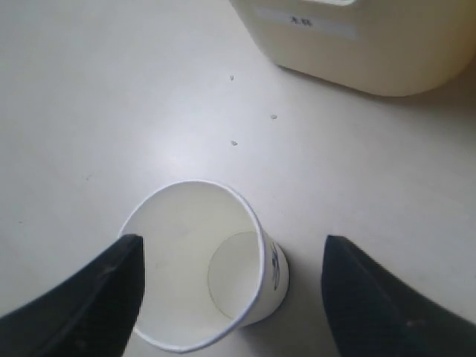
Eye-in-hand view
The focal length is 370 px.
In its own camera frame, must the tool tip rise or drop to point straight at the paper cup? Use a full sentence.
In the wrist camera frame, the gripper points at the paper cup by going down.
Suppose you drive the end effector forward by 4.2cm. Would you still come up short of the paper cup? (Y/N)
Y.
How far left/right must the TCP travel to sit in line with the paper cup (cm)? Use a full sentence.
Seen from the wrist camera, the paper cup is offset from the fingertips by 1.1cm to the left.
